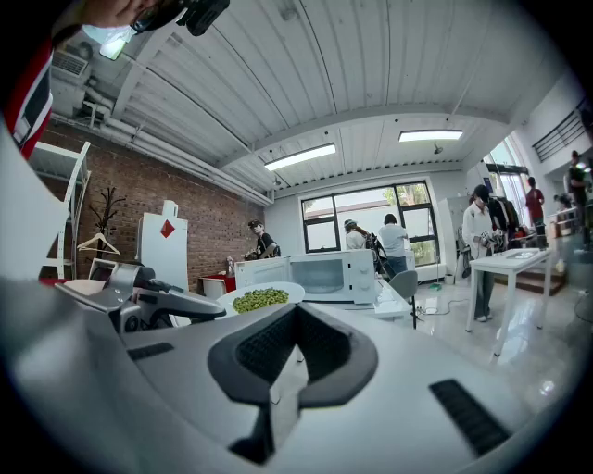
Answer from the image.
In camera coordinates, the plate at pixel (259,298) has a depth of 0.6 ft.
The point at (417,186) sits 8.0 ft from the camera.
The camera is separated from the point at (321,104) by 4.1 ft.
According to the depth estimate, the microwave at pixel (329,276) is 2.1 ft from the camera.
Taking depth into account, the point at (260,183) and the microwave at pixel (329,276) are 9.7 ft apart.
